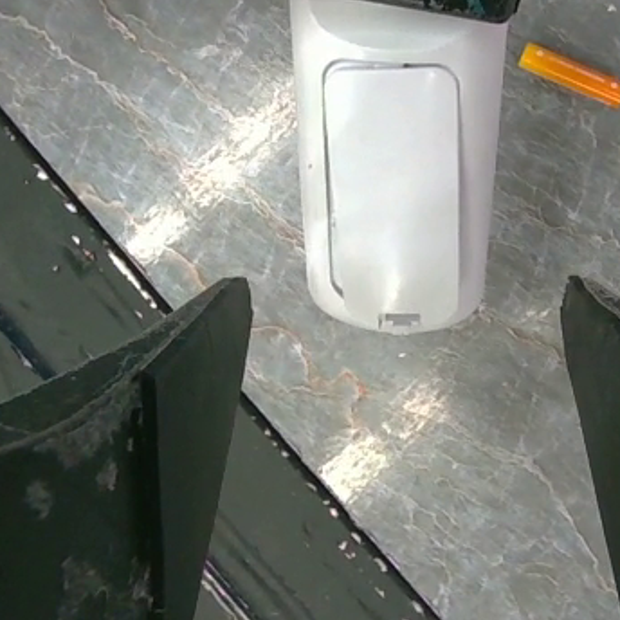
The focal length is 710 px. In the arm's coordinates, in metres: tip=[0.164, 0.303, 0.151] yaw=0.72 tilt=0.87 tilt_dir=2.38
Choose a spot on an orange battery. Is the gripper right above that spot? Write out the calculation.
Orange battery: pixel (537, 60)
Where the gripper would land: (406, 287)
Error right in the image ≈ 0.039 m
Error up in the image ≈ 0.071 m
Image right, in the arm's axes = (cos(yaw), sin(yaw)) = (cos(0.72), sin(0.72)) = (0.752, 0.659)
Image up, in the arm's axes = (-sin(yaw), cos(yaw)) = (-0.659, 0.752)
Move = error right · image right + error up · image up = 0.039 · (0.752, 0.659) + 0.071 · (-0.659, 0.752) = (-0.017, 0.079) m
New position = tip + move = (0.164, 0.303) + (-0.017, 0.079) = (0.147, 0.382) m
Distance to move = √((-0.017)² + 0.079²) = 0.081 m
Lined up (within 0.02 m)? 0.081 ≥ 0.02, so no
